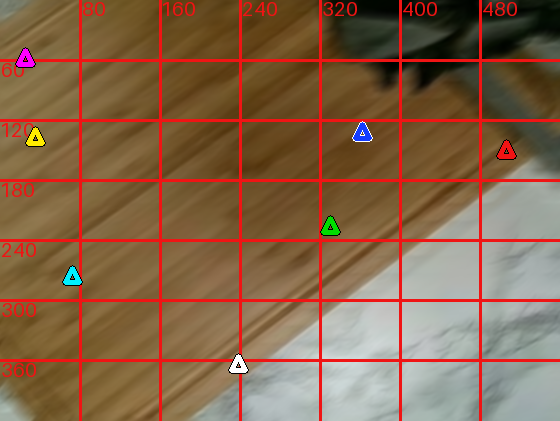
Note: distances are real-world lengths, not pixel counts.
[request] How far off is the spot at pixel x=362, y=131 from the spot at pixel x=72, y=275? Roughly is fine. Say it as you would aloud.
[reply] Two hundred twelve millimetres.
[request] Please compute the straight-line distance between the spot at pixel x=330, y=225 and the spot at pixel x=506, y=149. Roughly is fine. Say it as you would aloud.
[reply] One hundred twenty-seven millimetres.
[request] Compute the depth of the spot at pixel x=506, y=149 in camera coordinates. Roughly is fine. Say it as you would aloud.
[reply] Four hundred forty-one millimetres.
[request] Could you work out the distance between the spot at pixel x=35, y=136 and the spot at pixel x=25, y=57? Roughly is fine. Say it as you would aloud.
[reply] Fifty-nine millimetres.
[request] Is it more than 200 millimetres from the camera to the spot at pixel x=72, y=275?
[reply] Yes.
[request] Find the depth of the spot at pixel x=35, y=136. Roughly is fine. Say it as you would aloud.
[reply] Four hundred fifty-eight millimetres.
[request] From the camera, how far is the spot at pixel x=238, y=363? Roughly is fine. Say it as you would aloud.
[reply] Four hundred thirty-one millimetres.
